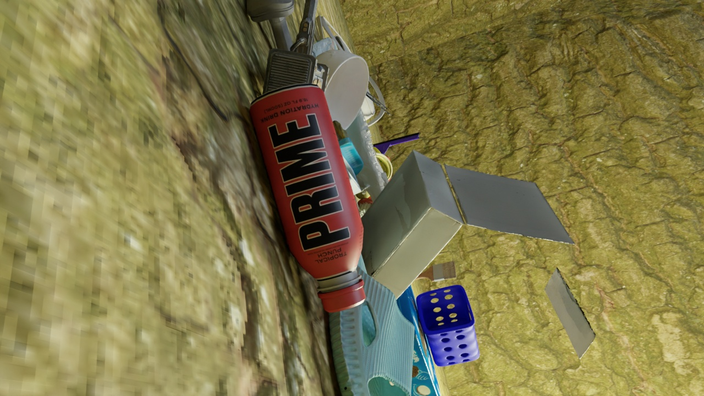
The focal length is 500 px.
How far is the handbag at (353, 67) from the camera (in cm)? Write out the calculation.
Edges: (319, 16), (350, 124)
Actual size ≈ 23.5 cm
Size in pixels = √((350 − 319)² + (124 − 16)²) = 112 px
Depth = focal length × actual size / size in pixels = 500 × 23.5 / 112 = 104.9 cm
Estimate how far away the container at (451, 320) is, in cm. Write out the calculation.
Edges: (438, 288), (458, 363)
Actual size ≈ 13.3 cm
Size in pixels = √((458 − 438)² + (363 − 288)²) = 78 px
Depth = focal length × actual size / size in pixels = 500 × 13.3 / 78 = 85.3 cm
